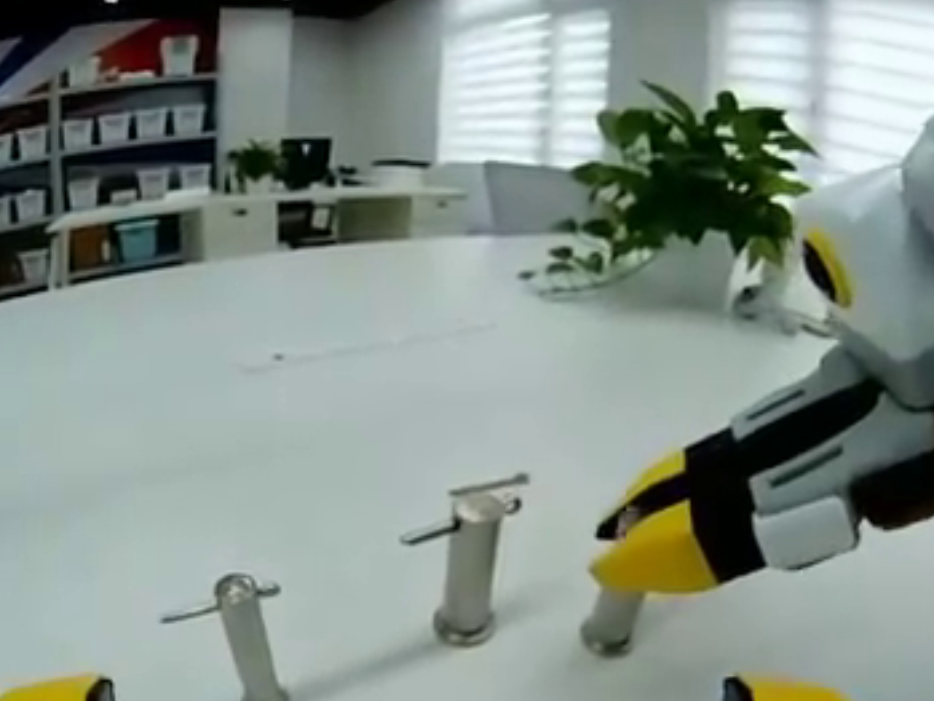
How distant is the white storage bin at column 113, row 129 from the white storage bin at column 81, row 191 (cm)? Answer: ~58.6cm
